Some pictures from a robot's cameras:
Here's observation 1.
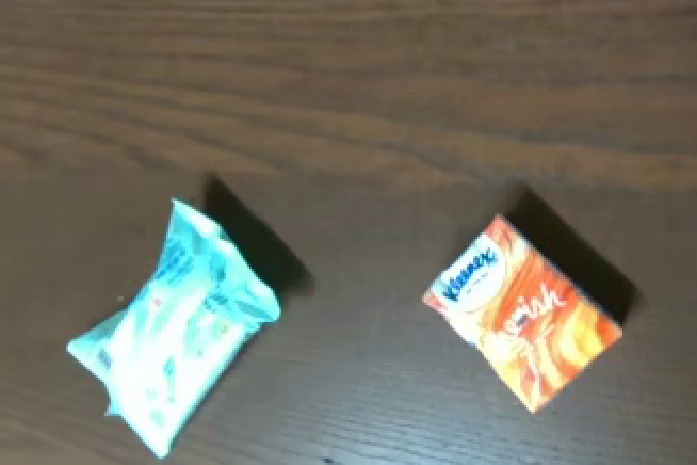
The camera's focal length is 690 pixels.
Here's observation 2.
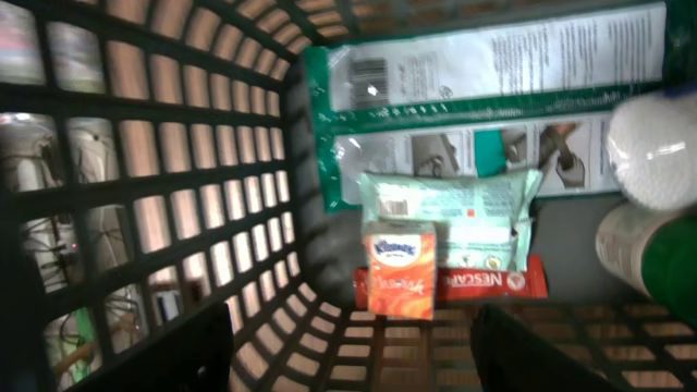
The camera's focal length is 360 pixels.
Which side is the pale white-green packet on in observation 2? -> right
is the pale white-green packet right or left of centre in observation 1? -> left
